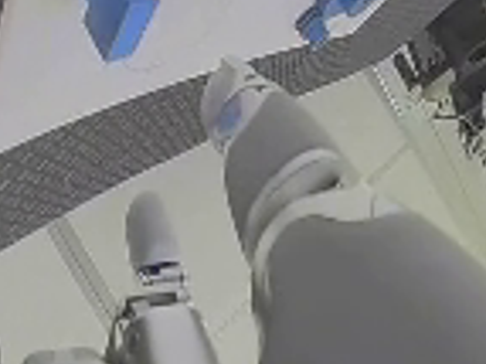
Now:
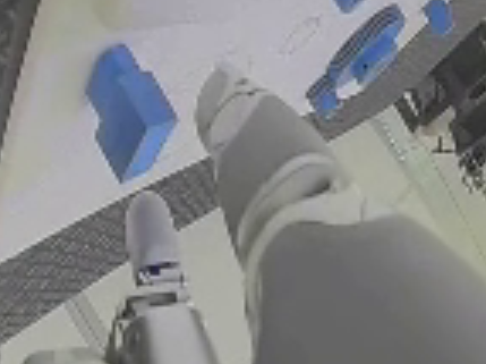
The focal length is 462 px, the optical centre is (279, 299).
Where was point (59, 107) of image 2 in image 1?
out of view
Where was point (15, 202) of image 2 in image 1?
[8, 91]
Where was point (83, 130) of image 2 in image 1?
[72, 16]
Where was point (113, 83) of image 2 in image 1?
out of view
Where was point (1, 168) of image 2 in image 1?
out of view
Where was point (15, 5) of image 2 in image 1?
out of view
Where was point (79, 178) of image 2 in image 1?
[70, 76]
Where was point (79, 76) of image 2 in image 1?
out of view
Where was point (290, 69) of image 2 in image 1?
out of view
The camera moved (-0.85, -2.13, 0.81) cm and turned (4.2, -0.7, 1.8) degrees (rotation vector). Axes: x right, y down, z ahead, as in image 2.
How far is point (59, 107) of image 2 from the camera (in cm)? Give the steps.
Match in image 1: out of view, so can't triangulate
Depth by eye: about 12.3 cm
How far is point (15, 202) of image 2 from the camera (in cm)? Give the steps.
Match in image 1: (8, 91)
Lens distortion: too large to triangulate
Depth by eye: about 15.0 cm
